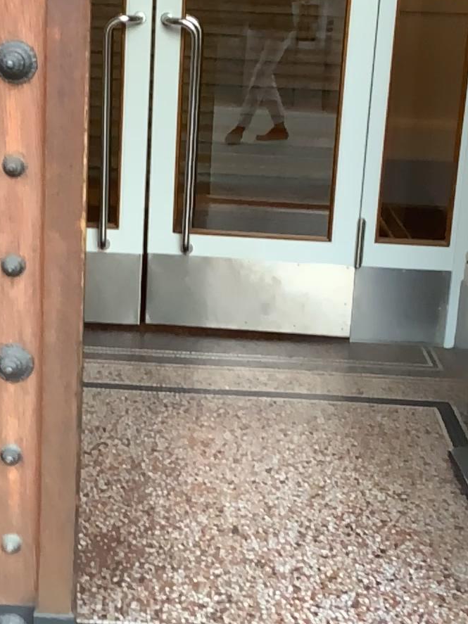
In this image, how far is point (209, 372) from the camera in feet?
13.6

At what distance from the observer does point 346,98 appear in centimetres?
425

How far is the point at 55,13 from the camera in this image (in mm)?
1866

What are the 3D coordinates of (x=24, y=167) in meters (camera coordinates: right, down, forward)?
(-0.37, -0.26, 1.97)

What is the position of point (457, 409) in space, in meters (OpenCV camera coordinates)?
(0.74, 0.32, 3.81)

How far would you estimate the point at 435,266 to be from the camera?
449 cm

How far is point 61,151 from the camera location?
76.9 inches

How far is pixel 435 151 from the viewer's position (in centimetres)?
435

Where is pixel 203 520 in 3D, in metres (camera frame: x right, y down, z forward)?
(-0.08, 0.57, 3.15)

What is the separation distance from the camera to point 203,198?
14.5ft

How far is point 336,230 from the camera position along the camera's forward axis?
4.44m

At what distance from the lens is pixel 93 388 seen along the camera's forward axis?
3.91 metres

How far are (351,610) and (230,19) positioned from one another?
7.60 ft
